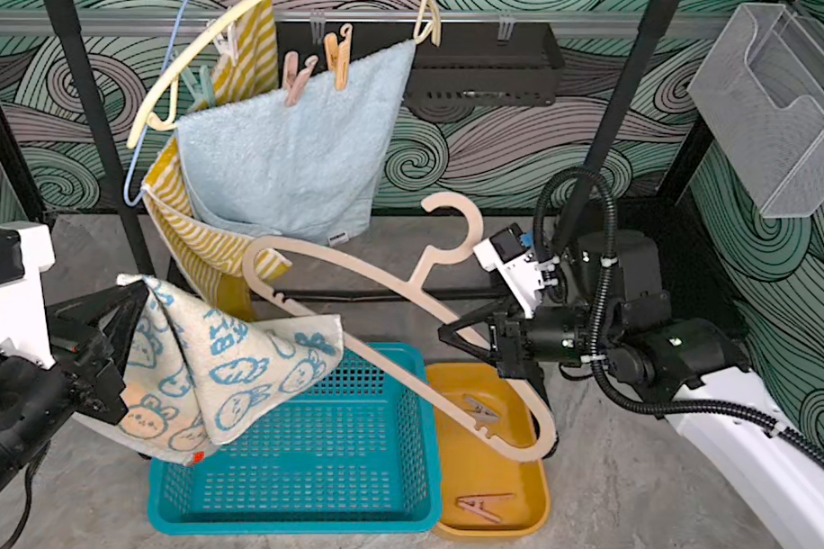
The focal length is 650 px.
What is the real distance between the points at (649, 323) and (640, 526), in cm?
42.4
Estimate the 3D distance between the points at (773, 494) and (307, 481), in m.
0.574
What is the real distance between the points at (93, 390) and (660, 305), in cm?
48.6
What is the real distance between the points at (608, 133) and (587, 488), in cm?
48.6
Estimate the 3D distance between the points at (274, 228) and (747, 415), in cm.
52.2
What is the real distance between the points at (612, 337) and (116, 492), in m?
0.676
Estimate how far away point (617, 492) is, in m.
0.893
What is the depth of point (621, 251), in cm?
57.3
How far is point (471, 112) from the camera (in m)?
1.124
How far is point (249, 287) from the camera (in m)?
0.826
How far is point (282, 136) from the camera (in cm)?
70.4
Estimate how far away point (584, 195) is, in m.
0.796
